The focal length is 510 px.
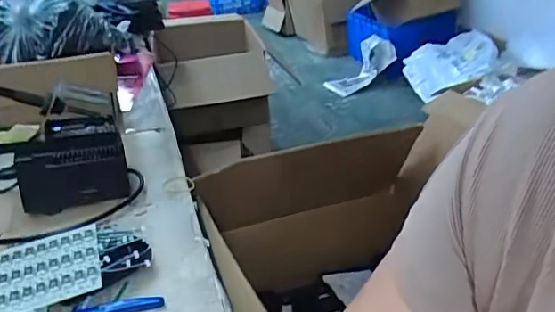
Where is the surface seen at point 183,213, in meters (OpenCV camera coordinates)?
(-0.126, 0.077, 0.679)

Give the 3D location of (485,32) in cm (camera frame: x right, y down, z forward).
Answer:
(104.8, -62.3, 255.5)

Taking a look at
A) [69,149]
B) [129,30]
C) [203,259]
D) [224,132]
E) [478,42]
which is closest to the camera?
[203,259]

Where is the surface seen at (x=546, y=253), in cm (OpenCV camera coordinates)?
(12.6, 4.6, 23.7)

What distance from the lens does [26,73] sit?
2.855ft

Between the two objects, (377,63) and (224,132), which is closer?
(224,132)

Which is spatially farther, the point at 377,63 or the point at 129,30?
the point at 377,63

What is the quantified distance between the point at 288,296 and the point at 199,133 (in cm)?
85.2

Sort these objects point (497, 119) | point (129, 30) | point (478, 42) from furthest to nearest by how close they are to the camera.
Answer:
1. point (478, 42)
2. point (129, 30)
3. point (497, 119)

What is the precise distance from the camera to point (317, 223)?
1102 mm

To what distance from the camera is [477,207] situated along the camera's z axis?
0.27 metres

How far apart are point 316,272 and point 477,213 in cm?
95.5

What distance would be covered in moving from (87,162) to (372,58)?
2.19 metres

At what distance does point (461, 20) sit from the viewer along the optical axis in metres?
2.66

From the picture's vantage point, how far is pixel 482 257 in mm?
266

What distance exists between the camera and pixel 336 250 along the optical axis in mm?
1182

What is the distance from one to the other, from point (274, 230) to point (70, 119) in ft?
1.56

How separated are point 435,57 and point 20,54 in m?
2.14

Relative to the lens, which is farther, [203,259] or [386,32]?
[386,32]

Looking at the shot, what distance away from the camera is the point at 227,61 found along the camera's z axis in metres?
1.78

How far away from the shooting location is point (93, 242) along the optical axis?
1.856ft

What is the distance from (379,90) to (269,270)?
1713 millimetres

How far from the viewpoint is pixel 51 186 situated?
27.20 inches
